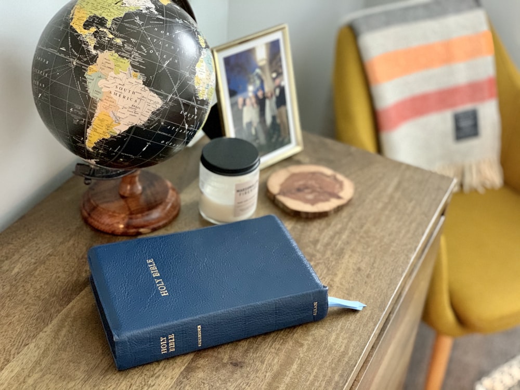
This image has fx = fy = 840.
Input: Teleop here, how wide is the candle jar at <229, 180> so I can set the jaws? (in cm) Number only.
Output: 6.7
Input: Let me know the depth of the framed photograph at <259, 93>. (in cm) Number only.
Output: 107.1
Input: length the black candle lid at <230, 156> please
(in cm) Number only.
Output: 6.6
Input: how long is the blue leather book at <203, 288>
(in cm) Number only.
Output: 21.8
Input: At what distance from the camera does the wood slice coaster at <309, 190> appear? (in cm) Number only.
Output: 103.1
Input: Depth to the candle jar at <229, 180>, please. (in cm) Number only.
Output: 92.8
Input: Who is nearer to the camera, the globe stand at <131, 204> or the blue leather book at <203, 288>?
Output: blue leather book
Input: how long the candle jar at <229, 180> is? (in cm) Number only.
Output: 9.5
